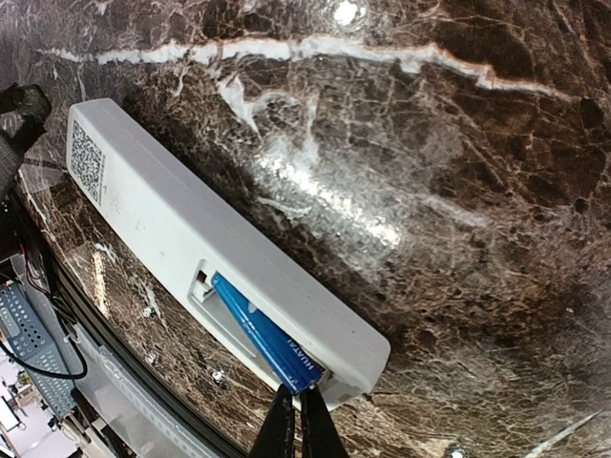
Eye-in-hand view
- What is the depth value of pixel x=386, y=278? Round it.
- Around 9 cm.
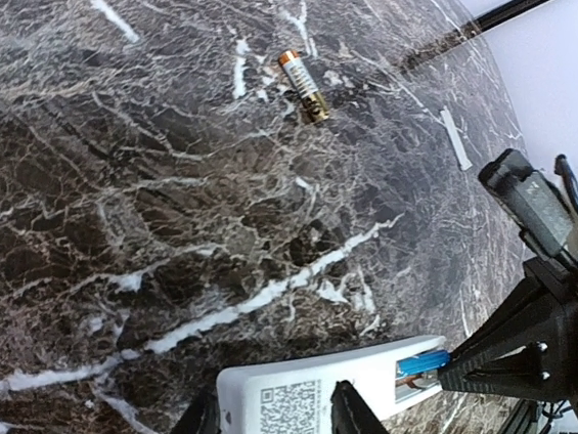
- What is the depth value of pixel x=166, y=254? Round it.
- Around 12 cm.
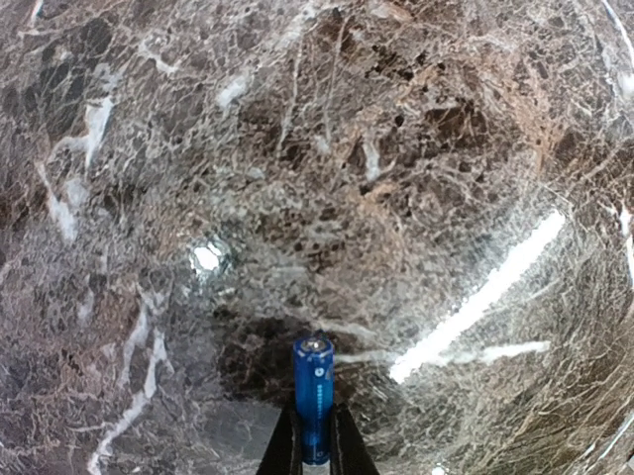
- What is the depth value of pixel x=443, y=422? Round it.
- Around 10 cm.
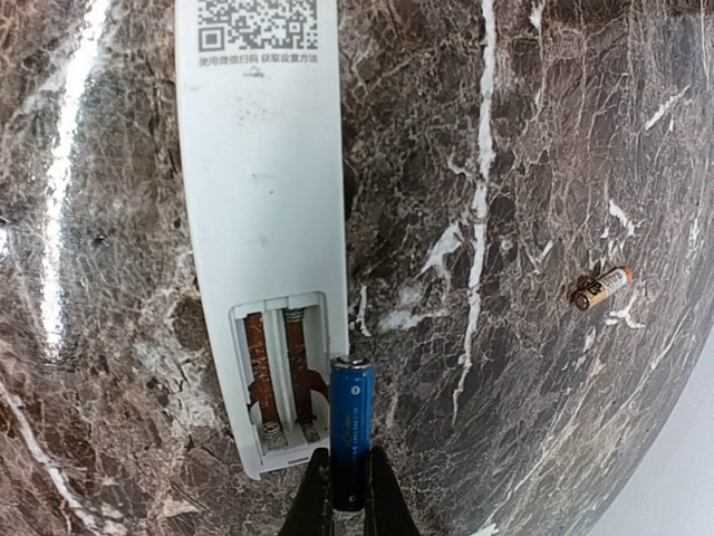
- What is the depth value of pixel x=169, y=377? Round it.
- Around 11 cm.
